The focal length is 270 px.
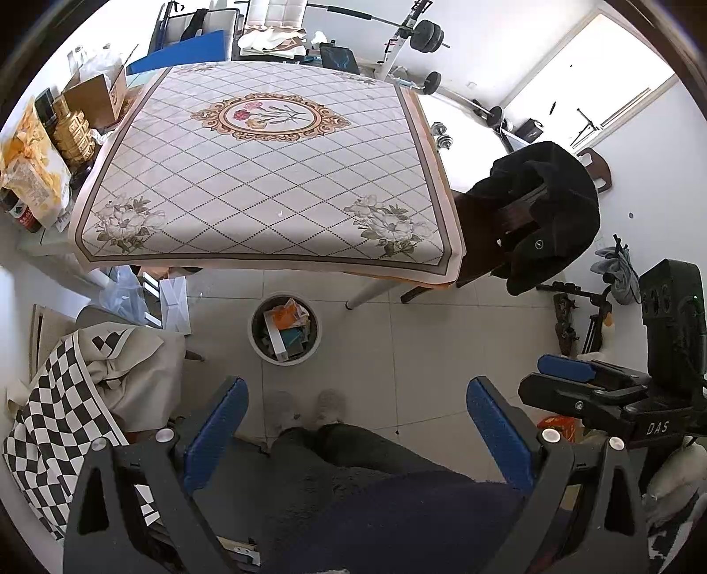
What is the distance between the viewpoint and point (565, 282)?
182.6 cm

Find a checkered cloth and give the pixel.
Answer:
(62, 398)

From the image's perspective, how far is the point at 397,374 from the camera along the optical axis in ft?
4.07

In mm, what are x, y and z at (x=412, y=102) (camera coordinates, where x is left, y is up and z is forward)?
(-191, 668, 724)

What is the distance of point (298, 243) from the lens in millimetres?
475

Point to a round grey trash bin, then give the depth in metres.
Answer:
(285, 329), 0.898 metres

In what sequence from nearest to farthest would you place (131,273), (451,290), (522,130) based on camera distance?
(131,273)
(451,290)
(522,130)

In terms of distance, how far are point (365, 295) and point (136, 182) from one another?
850 mm

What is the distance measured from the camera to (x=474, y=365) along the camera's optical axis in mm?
1395

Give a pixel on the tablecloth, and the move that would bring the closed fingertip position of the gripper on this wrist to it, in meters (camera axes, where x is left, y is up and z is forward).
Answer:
[265, 177], offset (0.179, 0.279, 0.348)

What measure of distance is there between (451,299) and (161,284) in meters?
1.49

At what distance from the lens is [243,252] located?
18.17 inches

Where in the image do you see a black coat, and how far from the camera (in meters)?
(544, 217), 0.863 meters

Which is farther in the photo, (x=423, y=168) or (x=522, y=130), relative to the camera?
(x=522, y=130)

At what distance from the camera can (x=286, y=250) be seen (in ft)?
1.58

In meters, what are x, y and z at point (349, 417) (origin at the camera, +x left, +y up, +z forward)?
(0.026, -0.520, 1.119)

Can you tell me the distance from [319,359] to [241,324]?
1.224ft

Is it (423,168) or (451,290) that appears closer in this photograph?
(423,168)

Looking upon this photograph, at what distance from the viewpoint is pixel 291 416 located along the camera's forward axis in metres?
1.02

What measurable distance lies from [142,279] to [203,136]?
69.0cm

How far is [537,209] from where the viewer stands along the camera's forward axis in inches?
34.58
